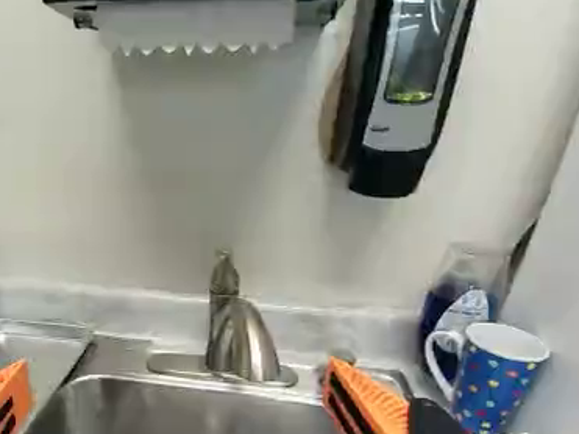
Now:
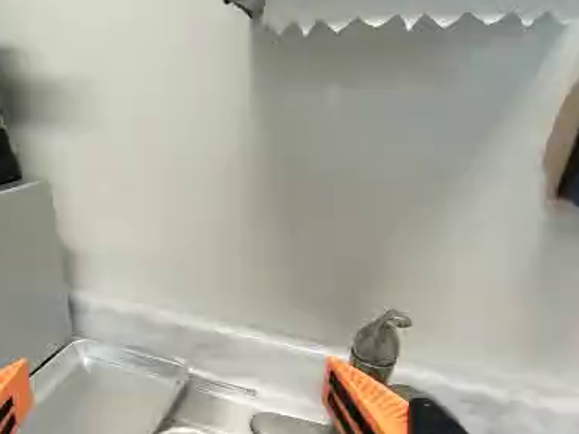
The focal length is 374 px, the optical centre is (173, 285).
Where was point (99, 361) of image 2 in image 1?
[12, 335]
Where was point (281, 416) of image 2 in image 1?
[171, 353]
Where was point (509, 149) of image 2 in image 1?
[296, 132]
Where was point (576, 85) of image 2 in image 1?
[330, 84]
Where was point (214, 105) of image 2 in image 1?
[87, 104]
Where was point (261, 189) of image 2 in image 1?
[134, 172]
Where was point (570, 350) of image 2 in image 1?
[359, 272]
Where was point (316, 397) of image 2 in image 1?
[198, 336]
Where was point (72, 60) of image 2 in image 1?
out of view
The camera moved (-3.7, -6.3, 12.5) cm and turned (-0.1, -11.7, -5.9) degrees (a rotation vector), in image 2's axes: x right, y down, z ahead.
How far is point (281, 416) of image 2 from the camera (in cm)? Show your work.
In image 1: (171, 353)
Lens distortion: small
Corrected for the turn = (171, 353) rotated by (0.1, 11.7, 5.9) degrees = (241, 357)
Parallax in y = 357 - 416 = -59 px
Pixels from centre = 357 - 285 = 72 px
Depth = (focal length × move down - pixels from centre × move ahead) / parallax = (374 × (-6.3) - 72 × 12.5) / (-59) = (-2356.2 - 900) / (-59) = -3256.2 / (-59) = 55.2 cm
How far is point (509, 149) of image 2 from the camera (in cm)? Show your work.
In image 1: (296, 132)
Lens distortion: too large to triangulate
Estimated depth ≈ 39.2 cm
